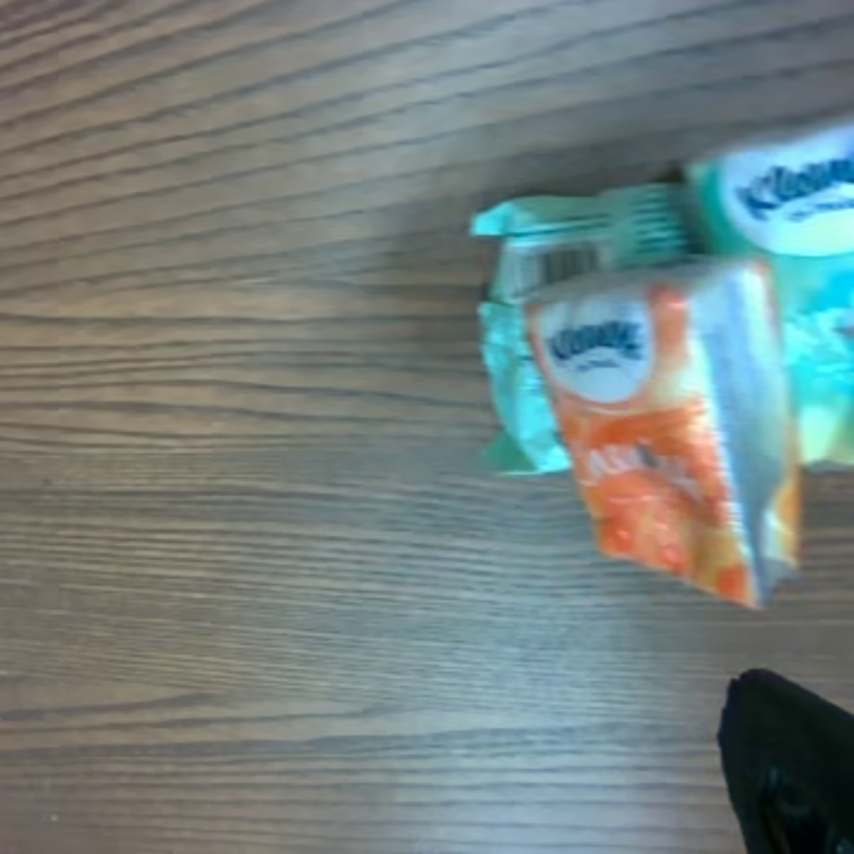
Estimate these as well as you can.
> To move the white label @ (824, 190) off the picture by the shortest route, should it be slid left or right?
right
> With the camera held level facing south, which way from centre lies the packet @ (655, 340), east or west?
west
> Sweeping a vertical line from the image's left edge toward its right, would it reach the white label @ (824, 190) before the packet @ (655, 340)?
no
